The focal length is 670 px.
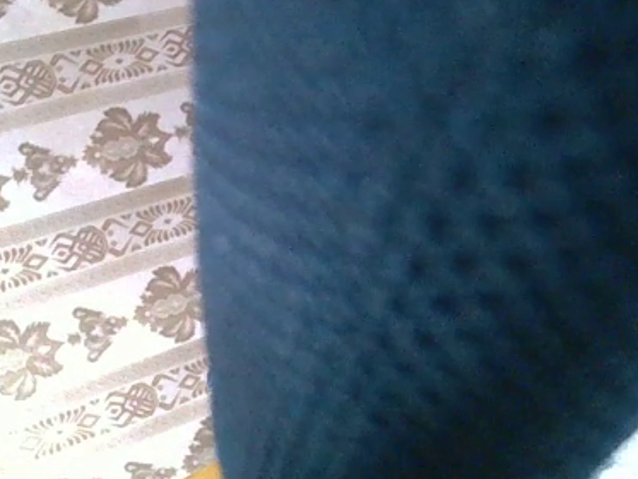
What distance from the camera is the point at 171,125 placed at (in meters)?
0.58

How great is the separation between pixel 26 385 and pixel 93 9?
12.36 inches

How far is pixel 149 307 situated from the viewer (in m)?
0.58

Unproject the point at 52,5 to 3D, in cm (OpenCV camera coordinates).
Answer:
(-21.8, -19.1, 53.8)

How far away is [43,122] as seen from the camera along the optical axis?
1.780 ft

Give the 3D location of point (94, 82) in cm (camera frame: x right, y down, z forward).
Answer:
(-18.7, -13.1, 55.3)

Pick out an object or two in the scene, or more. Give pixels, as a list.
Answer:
- backpack (519, 165)

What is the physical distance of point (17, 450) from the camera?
0.55m

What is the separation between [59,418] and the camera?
563mm

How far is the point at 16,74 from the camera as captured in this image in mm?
533

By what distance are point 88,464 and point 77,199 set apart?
0.22 metres

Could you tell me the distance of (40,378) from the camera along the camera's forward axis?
21.89 inches

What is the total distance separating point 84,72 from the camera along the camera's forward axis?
55.0 cm

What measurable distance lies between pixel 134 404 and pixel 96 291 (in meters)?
0.10
